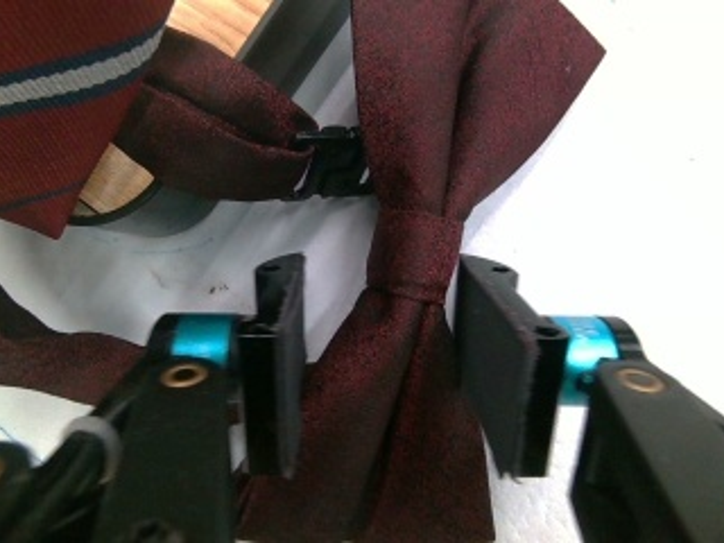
* **nearer of the spot at <444, 326> and the spot at <320, 116>:** the spot at <444, 326>
* **camera range to the black clasp seen at <333, 164>:** 10.2 centimetres
* **the spot at <41, 96> z-depth:** 6.6 centimetres
* **less depth (the spot at <381, 127> vs the spot at <268, 243>):** the spot at <381, 127>
* **depth at the spot at <553, 492>:** 11.2 centimetres
* **the spot at <326, 333> depth estimate:** 11.6 centimetres
